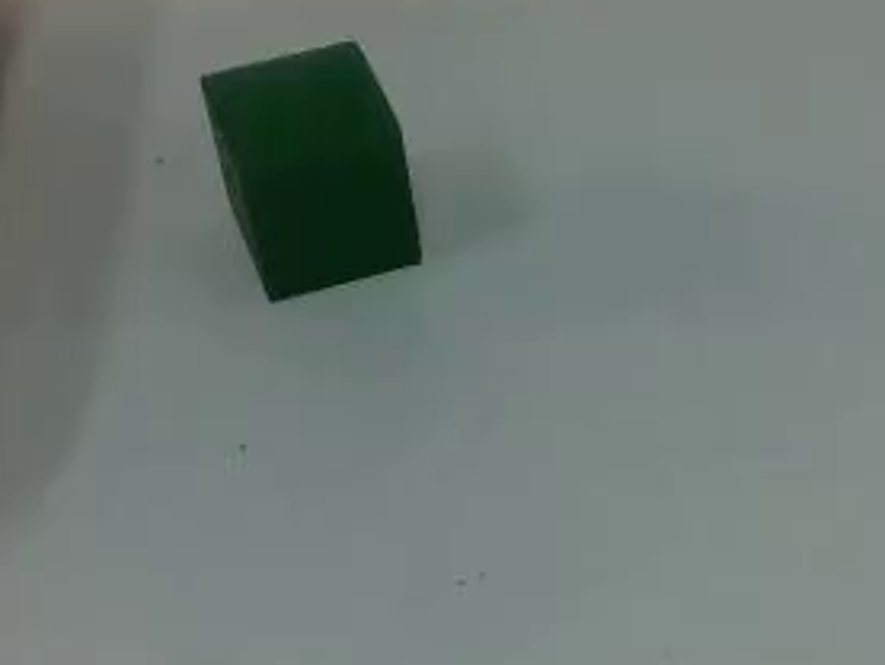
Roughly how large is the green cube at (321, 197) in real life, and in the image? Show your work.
Physical size ≈ 6.8 cm
Edge pixels: (288, 55), (342, 282)
Apparent size = √((342 - 288)² + (282 - 55)²) = 233 px
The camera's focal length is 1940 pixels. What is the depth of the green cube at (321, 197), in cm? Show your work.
Depth = focal length × physical size / apparent size = 1940 × 6.8 / 233 = 56.6 cm
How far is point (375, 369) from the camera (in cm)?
57.0
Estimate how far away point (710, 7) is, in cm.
68.0
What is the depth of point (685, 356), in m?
0.569
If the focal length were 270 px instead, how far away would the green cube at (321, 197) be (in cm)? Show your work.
Depth = focal length × physical size / apparent size = 270 × 6.8 / 233 = 7.9 cm
